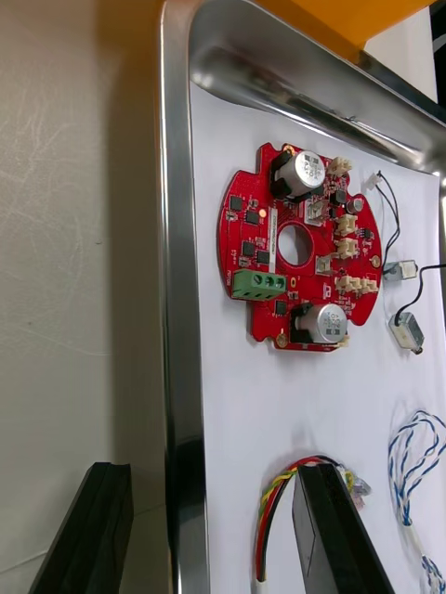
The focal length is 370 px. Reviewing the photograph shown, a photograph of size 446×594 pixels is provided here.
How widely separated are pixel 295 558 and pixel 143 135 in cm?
18.6

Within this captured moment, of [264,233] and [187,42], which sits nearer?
[187,42]

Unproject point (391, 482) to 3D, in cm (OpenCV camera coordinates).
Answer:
(10.1, 10.6, 20.8)

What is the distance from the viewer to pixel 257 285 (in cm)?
13.8

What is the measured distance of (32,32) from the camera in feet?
0.362

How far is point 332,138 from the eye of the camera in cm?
19.5

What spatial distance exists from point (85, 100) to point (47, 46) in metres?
0.018

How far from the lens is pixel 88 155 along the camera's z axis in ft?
0.388

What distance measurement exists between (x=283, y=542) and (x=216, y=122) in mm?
181

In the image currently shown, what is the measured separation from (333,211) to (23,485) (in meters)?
0.157

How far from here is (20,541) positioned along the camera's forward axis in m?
0.100

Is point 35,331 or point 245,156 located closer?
point 35,331

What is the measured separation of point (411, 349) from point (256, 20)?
0.196 metres

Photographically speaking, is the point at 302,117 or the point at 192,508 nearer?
the point at 192,508

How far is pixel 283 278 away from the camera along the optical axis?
139 millimetres

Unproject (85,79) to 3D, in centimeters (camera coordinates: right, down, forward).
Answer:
(-4.3, -7.1, 11.9)

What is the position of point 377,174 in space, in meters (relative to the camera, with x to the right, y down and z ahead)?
(0.099, -0.075, 0.221)

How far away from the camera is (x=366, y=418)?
0.198 meters

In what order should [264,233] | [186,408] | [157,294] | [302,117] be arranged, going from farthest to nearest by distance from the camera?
1. [302,117]
2. [264,233]
3. [157,294]
4. [186,408]

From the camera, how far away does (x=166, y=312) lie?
0.335 ft

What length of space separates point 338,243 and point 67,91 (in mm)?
123

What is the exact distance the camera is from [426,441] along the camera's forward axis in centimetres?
23.5

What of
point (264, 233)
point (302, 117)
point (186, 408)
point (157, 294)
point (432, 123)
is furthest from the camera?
point (432, 123)
